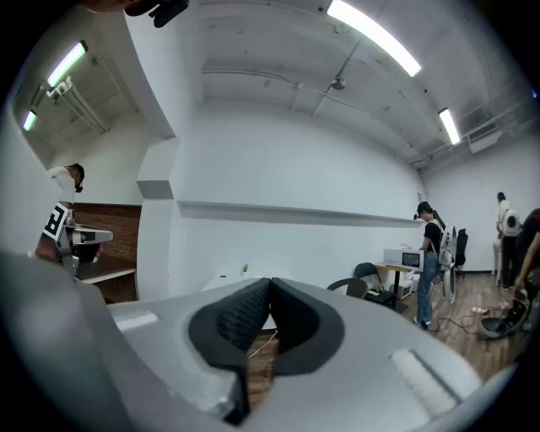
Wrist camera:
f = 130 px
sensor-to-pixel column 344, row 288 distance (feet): 4.3
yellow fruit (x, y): Yellow fruit not visible
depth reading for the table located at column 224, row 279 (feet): 3.5
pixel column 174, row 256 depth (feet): 3.6
